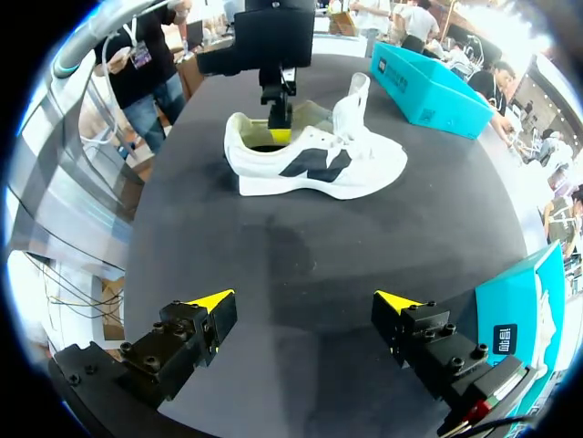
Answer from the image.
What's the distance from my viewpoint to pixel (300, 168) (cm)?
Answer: 24.4
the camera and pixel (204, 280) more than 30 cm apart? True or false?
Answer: False.
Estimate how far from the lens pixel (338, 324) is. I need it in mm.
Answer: 223
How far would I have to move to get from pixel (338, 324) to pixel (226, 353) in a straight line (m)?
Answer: 0.159
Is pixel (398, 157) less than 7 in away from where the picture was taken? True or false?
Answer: False.
